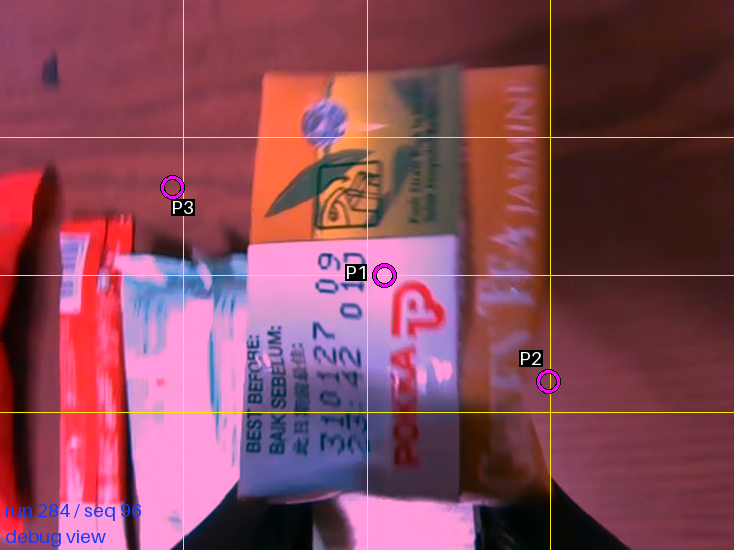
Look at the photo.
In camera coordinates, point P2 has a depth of 18.0 cm.
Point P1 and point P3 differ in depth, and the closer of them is point P1.
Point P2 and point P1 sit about 14.3 cm from each other.
